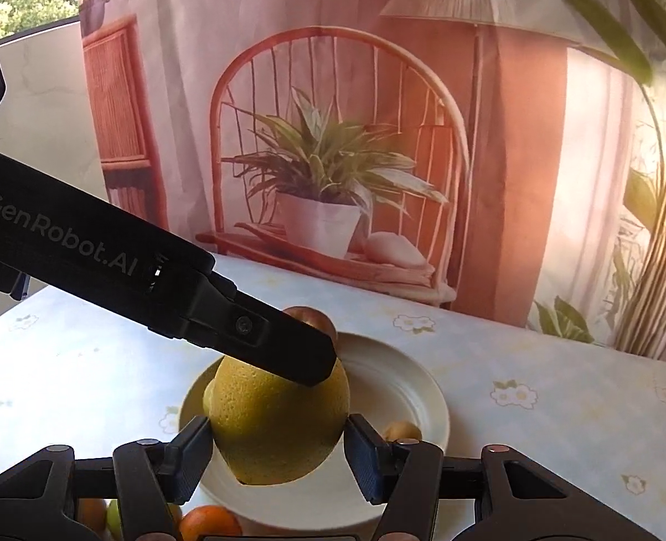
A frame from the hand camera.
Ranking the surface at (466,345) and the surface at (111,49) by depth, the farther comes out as the surface at (111,49).
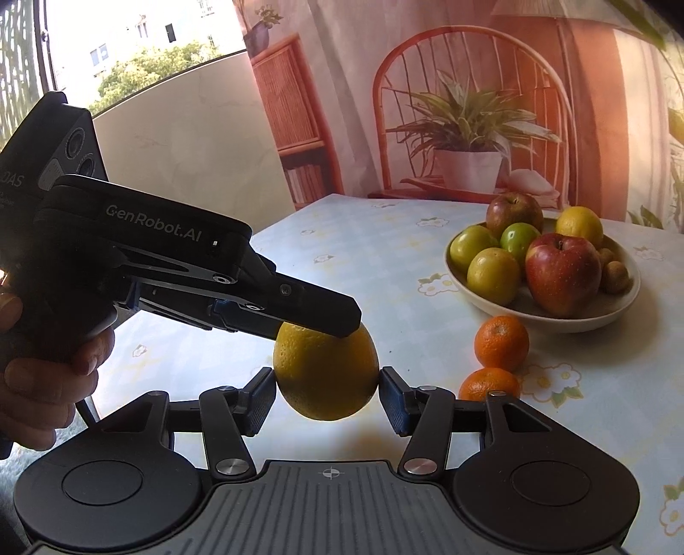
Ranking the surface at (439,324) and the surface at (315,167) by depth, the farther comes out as the surface at (315,167).
